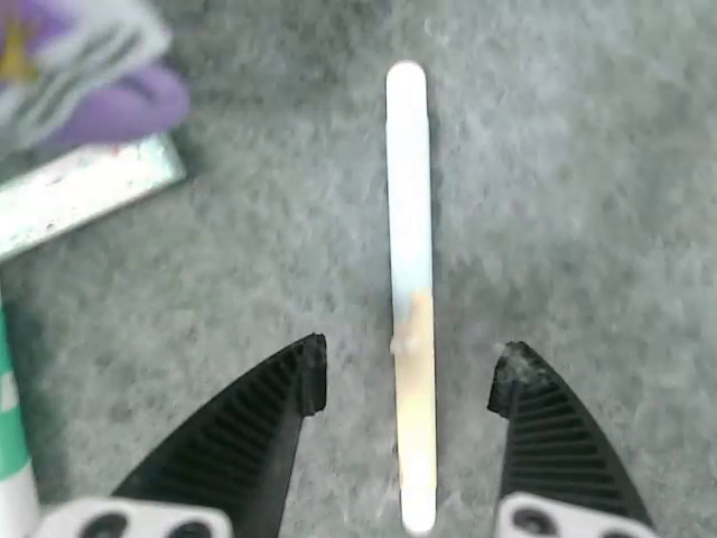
- the point at (x=589, y=260) / the white pen @ (x=408, y=224) distance: 6.1 cm
- the point at (x=514, y=472) / the point at (x=654, y=513) distance: 12.7 cm
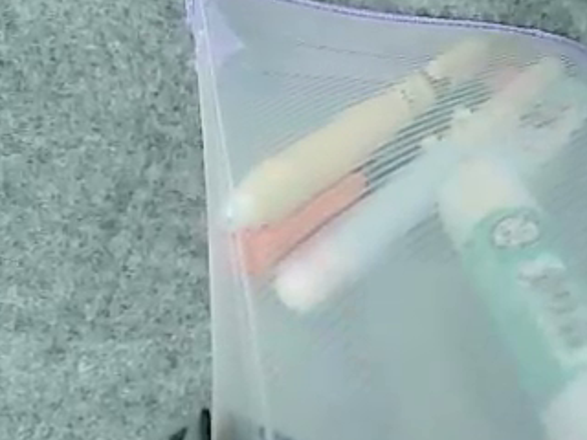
- the point at (x=123, y=237) / the point at (x=362, y=68) distance: 8.8 cm
- the point at (x=202, y=250) / the point at (x=409, y=83) distance: 8.0 cm
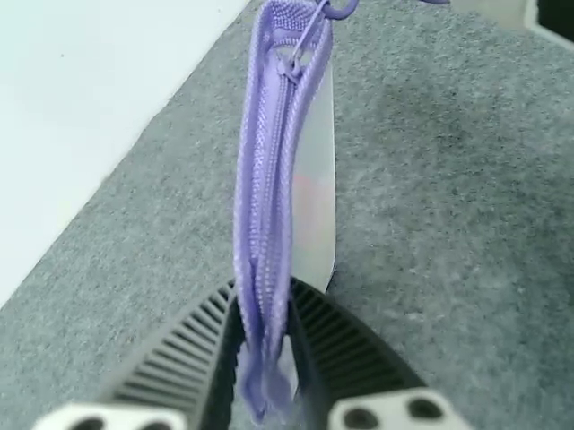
- the point at (x=6, y=387) / the slider @ (x=289, y=61) distance: 42.4 cm
- the point at (x=524, y=296) / the point at (x=349, y=210) distance: 14.3 cm
